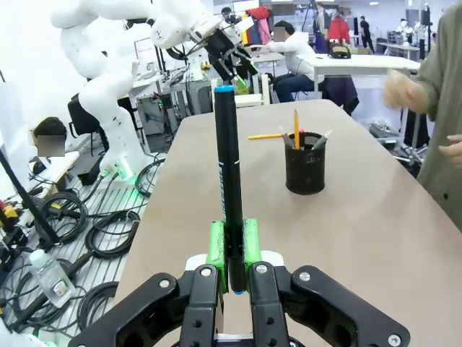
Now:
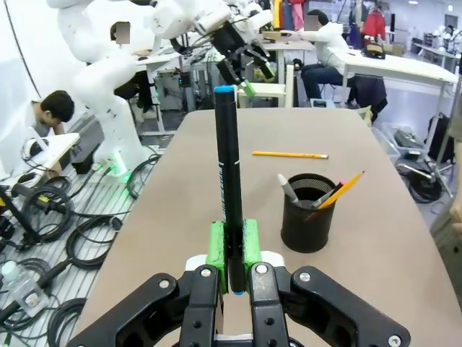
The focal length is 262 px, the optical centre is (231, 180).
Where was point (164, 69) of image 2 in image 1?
[143, 95]
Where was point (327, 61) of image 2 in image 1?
[297, 69]
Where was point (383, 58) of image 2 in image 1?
[349, 57]
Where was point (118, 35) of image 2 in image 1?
hidden
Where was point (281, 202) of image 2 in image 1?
[280, 166]
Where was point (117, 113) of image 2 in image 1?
[121, 121]
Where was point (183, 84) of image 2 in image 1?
[165, 106]
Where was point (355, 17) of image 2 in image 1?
[319, 26]
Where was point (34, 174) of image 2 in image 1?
[42, 188]
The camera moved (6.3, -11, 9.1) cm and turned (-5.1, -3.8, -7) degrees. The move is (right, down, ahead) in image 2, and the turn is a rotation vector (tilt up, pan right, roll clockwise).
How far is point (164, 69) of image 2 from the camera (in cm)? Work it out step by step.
Match in image 1: (143, 95)
Lens distortion: too large to triangulate
Depth: about 287.1 cm
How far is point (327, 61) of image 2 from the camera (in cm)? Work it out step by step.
Match in image 1: (297, 69)
Lens distortion: too large to triangulate
Depth: about 245.0 cm
